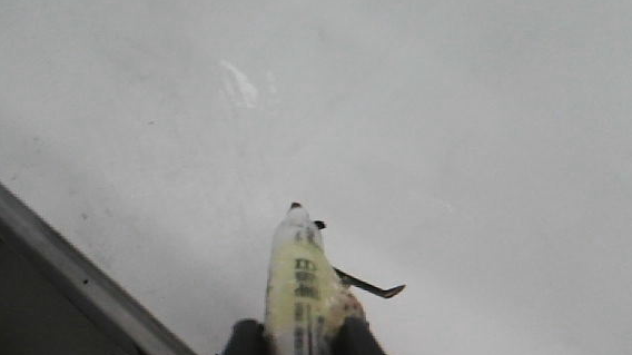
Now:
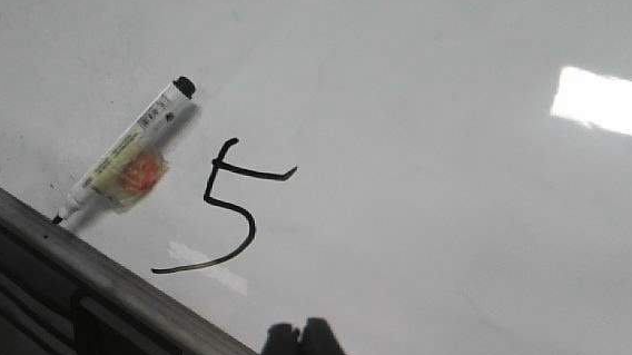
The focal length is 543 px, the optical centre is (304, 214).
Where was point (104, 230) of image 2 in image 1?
[157, 291]
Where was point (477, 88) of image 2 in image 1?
out of view
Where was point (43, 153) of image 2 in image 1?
[69, 168]
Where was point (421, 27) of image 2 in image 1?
[611, 122]
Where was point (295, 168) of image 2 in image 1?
[402, 286]
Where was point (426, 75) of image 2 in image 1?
[607, 202]
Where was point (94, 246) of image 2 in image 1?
[145, 309]
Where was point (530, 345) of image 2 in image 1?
out of view
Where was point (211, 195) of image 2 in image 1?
hidden
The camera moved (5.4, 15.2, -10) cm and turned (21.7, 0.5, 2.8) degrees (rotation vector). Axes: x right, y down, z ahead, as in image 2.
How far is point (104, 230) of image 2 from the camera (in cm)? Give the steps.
Match in image 1: (157, 291)
Lens distortion: small
Corrected for the turn = (157, 291) rotated by (-21.7, -0.5, -2.8) degrees = (140, 534)
Parallax in y = 534 - 230 = 304 px
Pixels from centre = 534 - 214 = 320 px
Depth = (focal length * move down - pixels from centre * move ahead) / parallax = (543 * 15.2 - 320 * (-10)) / 304 = (8253.6 - (-3200)) / 304 = 11453.6 / 304 = 37.7 cm
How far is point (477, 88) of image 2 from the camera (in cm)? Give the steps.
Match in image 1: out of view, so can't triangulate
Estimated depth: about 29.9 cm
